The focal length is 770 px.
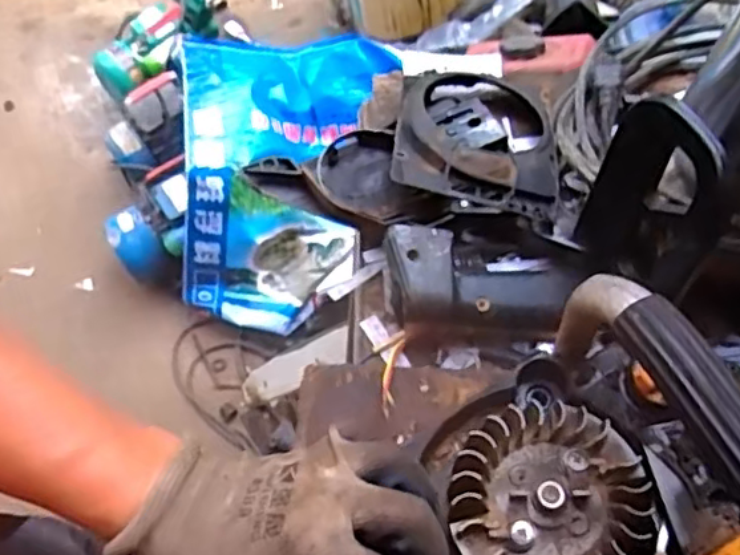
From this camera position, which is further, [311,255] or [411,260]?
[311,255]

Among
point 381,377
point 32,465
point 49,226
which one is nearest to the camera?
point 32,465

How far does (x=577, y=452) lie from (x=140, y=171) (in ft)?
3.812

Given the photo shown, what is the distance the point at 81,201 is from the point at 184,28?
0.402 m

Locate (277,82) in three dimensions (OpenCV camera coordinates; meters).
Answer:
(-0.167, -0.349, 1.374)

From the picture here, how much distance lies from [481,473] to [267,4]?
1708mm

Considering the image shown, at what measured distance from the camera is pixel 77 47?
1720 millimetres

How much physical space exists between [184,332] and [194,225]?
0.754 feet

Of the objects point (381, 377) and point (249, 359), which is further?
point (249, 359)

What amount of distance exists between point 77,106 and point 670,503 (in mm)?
1568

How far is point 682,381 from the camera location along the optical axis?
29.5 centimetres

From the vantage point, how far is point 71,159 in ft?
5.262

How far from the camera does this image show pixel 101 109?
1620 mm

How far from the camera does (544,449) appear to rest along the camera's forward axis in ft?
1.257

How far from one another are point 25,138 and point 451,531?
1547 millimetres

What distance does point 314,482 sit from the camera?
34.1cm

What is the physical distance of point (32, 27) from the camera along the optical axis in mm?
1765

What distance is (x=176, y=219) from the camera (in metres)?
1.352

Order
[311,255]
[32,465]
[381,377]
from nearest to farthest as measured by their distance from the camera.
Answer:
[32,465] < [381,377] < [311,255]

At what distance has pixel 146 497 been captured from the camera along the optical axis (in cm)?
34.3

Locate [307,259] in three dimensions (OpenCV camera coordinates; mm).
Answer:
(-110, -32, 1348)

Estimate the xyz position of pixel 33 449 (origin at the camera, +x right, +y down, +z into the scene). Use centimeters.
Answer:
(-14.5, 7.4, 33.2)

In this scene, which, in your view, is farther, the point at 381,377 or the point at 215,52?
the point at 215,52
